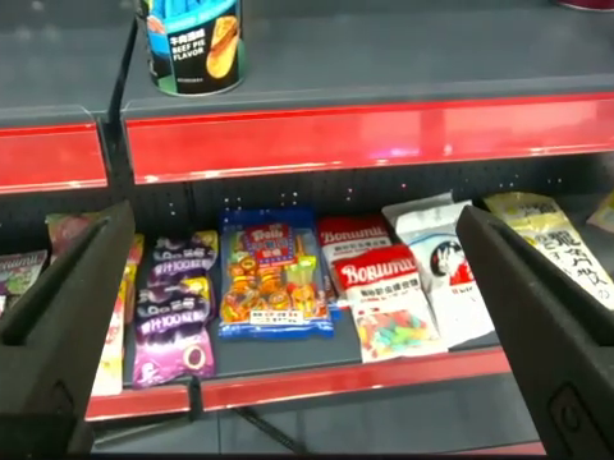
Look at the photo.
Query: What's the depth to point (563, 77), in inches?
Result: approx. 11.8 in
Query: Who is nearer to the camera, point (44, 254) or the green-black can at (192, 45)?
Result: the green-black can at (192, 45)
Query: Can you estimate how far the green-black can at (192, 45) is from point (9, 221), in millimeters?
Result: approx. 608 mm
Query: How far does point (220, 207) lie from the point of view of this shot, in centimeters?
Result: approx. 71.0 cm
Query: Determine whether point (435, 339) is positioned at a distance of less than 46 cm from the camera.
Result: no
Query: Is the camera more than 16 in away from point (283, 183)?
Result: yes
